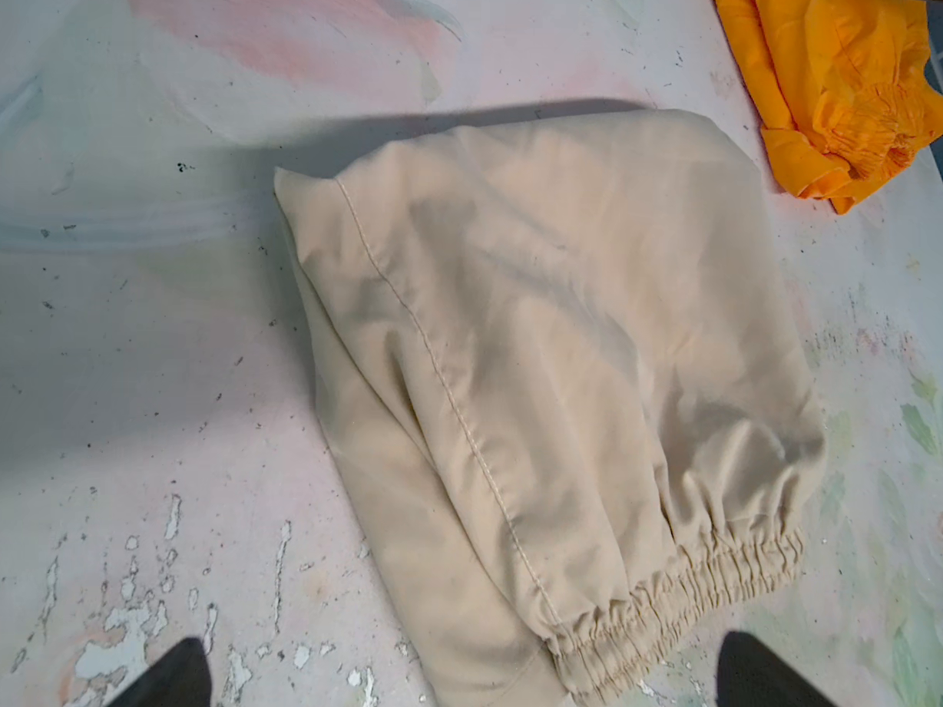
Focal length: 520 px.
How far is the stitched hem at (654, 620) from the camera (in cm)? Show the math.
Real span ~ 13.9 cm
Endpoints: (562, 682), (790, 530)
Span in the image = sqrt((790 - 562)**2 + (682 - 530)**2) = 274 px
Distance = focal length * real span / span in the image = 520 * 13.9 / 274 = 26.4 cm
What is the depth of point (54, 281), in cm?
21.4
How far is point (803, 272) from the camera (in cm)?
42.5
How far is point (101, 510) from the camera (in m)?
0.206
